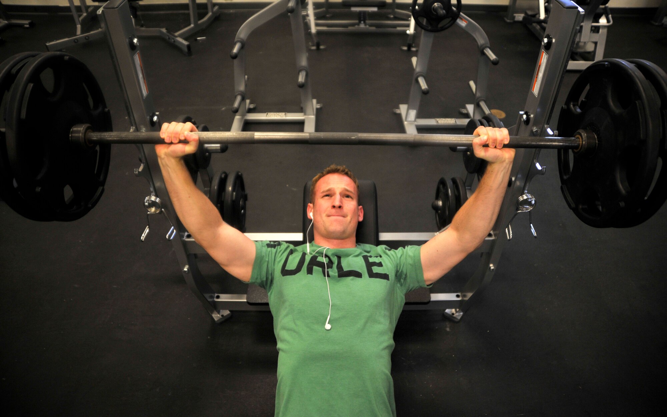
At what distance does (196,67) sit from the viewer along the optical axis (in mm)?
4102

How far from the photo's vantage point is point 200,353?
76.1 inches

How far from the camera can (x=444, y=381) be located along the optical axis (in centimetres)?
184

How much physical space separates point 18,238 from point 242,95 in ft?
5.37

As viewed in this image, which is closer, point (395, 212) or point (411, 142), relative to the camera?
point (411, 142)

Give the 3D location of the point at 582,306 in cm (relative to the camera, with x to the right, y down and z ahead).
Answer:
(121, 48, 210)

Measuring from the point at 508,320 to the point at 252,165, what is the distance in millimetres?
1864

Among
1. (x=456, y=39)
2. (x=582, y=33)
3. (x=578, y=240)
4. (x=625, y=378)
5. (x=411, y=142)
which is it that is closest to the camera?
(x=411, y=142)

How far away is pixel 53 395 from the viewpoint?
5.83 feet

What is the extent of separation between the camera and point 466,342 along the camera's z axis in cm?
198

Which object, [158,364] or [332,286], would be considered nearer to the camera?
[332,286]

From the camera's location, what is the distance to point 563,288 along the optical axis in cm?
218

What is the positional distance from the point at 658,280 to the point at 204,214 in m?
2.25

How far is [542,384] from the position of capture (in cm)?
182

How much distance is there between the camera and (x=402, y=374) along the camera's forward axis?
1.86 m

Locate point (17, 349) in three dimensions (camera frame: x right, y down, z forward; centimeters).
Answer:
(-142, 63, 193)

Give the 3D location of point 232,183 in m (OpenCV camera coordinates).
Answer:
(-0.44, -0.11, 1.89)

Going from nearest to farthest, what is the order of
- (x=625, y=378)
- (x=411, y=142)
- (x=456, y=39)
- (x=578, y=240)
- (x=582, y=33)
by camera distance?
1. (x=411, y=142)
2. (x=625, y=378)
3. (x=578, y=240)
4. (x=582, y=33)
5. (x=456, y=39)

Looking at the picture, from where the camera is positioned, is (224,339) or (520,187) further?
(224,339)

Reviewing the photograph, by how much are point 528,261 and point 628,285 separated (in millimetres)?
477

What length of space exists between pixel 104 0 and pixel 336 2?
2.55 meters

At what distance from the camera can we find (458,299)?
6.61ft

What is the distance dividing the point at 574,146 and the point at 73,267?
2384 millimetres
